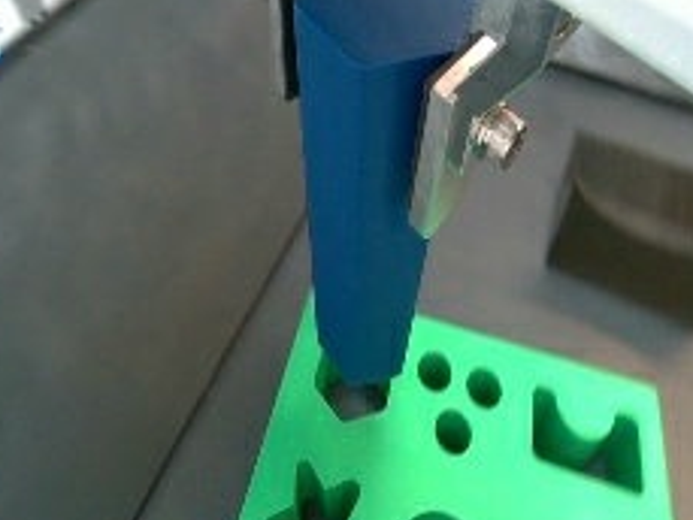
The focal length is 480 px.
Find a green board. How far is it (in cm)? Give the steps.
Pixel: (540, 479)
Endpoints: (261, 458), (664, 458)
Size in pixels = 664 − 261 = 403 px
Actual size ≈ 23.6 cm
Depth = focal length × actual size ÷ size in pixels = 480 × 23.6 ÷ 403 = 28.1 cm
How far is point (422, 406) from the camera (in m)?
0.294
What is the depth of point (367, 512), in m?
0.264
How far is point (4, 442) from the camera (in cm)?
26.9
